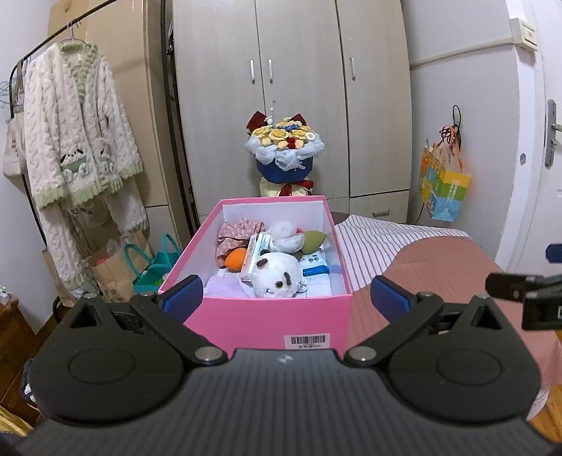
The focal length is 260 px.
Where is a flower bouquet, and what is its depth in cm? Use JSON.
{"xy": [283, 148], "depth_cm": 82.2}
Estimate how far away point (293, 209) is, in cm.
50.5
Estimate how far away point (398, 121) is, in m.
1.10
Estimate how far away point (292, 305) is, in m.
0.24
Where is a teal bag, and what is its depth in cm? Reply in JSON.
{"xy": [149, 277], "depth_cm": 101.2}
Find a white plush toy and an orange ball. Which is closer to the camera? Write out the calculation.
White plush toy: at (278, 273), depth ~ 35.8 cm
Orange ball: at (235, 260), depth ~ 44.7 cm
Depths: 35.8 < 44.7
Closer to the camera: white plush toy
